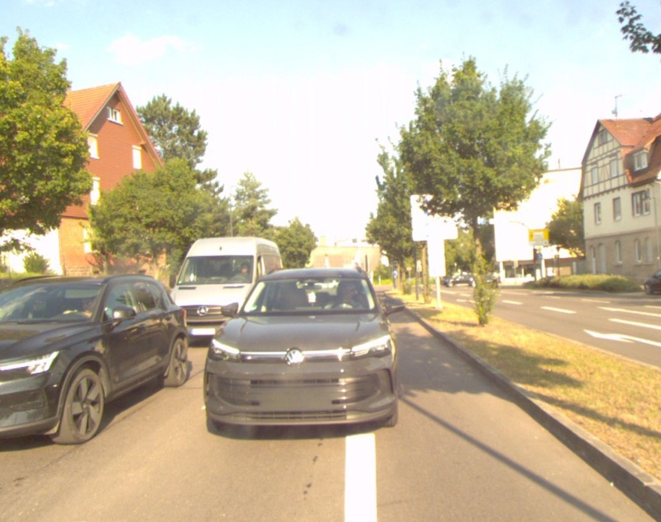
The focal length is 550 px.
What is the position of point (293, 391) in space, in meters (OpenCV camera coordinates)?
(-0.31, 1.10, 4.62)

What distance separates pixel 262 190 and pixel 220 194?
10159 millimetres

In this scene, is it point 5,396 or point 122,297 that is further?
point 122,297

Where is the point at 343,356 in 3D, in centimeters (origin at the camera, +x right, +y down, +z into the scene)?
(12, 83, 476)

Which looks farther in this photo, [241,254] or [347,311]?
[241,254]

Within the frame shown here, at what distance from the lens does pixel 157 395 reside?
7774 millimetres

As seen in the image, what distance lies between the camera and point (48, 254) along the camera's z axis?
105 feet

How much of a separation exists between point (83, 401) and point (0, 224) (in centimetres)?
1378

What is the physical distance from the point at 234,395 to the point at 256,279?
848cm

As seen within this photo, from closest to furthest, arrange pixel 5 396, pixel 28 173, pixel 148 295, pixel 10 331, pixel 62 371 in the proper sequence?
1. pixel 5 396
2. pixel 62 371
3. pixel 10 331
4. pixel 148 295
5. pixel 28 173

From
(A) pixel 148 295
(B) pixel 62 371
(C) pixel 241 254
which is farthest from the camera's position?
(C) pixel 241 254

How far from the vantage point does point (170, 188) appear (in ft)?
82.7

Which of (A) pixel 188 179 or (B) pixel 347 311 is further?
(A) pixel 188 179

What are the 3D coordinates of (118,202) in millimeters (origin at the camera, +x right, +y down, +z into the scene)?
(-9193, -2493, 24651)

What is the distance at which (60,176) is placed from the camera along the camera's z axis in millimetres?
15883

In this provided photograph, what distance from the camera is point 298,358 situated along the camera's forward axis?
4810mm

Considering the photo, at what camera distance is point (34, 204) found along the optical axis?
17162mm

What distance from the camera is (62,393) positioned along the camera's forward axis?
5.01 meters

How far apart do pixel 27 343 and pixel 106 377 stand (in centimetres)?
82

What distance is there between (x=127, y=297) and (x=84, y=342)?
1.30 meters

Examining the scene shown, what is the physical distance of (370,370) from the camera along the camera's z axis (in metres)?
4.94

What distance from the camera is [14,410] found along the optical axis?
4688 millimetres

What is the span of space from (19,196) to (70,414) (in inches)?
535
